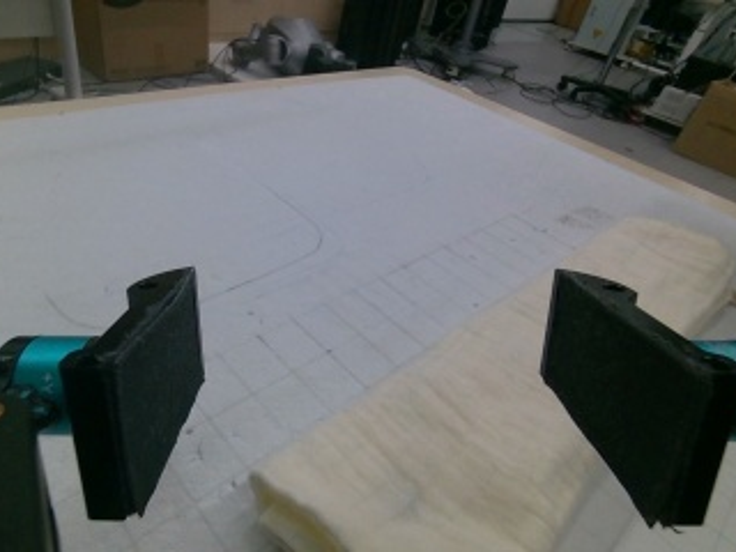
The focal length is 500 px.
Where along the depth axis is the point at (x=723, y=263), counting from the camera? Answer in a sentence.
Looking through the camera, the point at (x=723, y=263) is about 297 millimetres away.
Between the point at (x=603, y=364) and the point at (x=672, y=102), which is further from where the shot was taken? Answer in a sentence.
Comparing the point at (x=603, y=364) and the point at (x=672, y=102), the more distant object is the point at (x=672, y=102).
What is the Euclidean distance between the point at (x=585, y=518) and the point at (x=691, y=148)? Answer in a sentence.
The distance from the point at (x=585, y=518) to the point at (x=691, y=148) is 3216 millimetres.
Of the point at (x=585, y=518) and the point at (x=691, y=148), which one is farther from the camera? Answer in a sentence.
Given the point at (x=691, y=148) and the point at (x=585, y=518), the farther one from the lens is the point at (x=691, y=148).
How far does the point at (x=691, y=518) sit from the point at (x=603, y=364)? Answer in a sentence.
The actual distance between the point at (x=603, y=364) and the point at (x=691, y=518) is close to 24 millimetres.
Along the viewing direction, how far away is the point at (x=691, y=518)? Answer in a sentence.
The estimated depth of the point at (x=691, y=518) from the camera is 71 millimetres.
